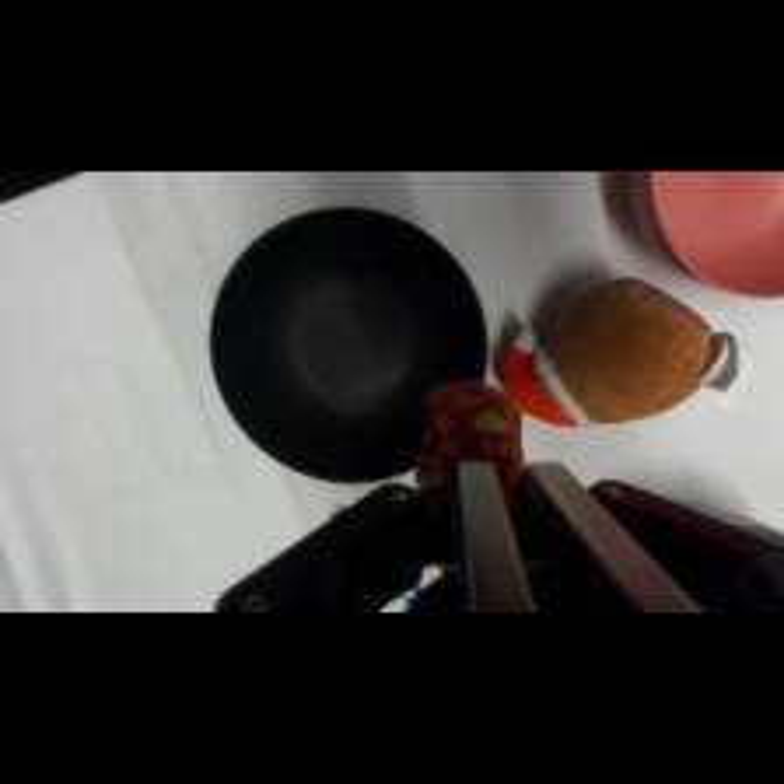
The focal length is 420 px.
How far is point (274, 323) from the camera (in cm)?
30.8
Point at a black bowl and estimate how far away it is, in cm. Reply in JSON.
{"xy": [334, 330], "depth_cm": 31.8}
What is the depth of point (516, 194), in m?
0.301
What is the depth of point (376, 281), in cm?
30.9
